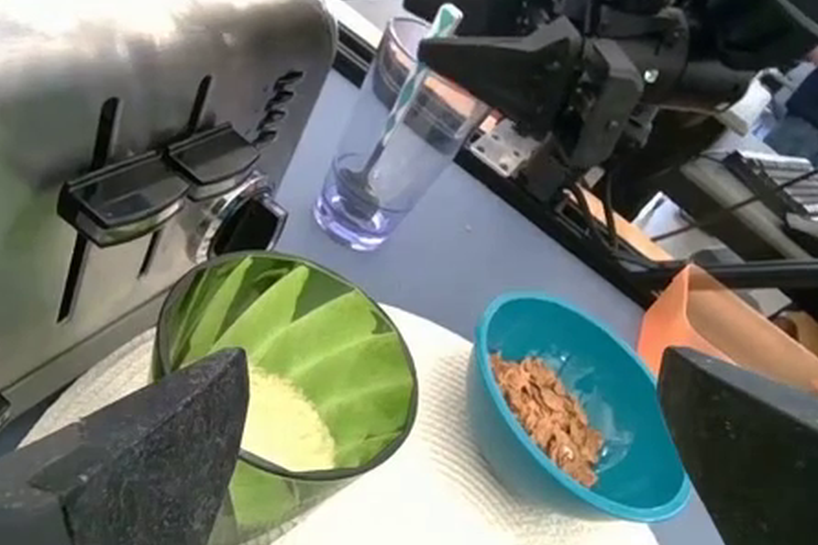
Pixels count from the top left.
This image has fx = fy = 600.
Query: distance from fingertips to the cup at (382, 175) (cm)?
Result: 31.7 centimetres
